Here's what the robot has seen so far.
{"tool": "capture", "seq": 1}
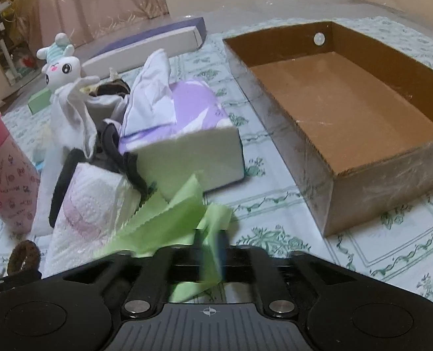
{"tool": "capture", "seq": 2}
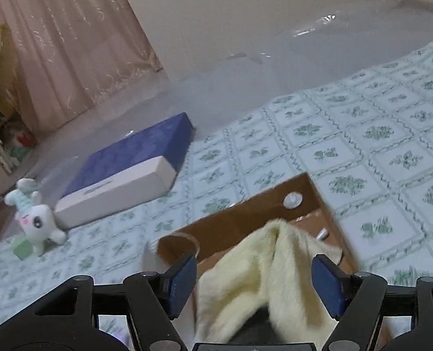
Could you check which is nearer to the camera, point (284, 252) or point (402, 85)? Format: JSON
{"value": "point (284, 252)"}
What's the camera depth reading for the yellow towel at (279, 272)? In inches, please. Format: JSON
{"value_in": 9.4}
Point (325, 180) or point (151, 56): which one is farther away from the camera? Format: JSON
{"value": "point (151, 56)"}
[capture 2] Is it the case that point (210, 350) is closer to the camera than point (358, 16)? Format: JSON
{"value": true}
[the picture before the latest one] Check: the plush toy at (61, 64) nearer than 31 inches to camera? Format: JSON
{"value": true}
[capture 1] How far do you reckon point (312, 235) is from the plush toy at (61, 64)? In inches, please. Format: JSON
{"value_in": 26.7}
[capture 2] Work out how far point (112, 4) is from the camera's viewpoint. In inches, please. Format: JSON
{"value_in": 69.2}
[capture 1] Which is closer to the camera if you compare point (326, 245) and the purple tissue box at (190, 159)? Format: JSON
{"value": "point (326, 245)"}
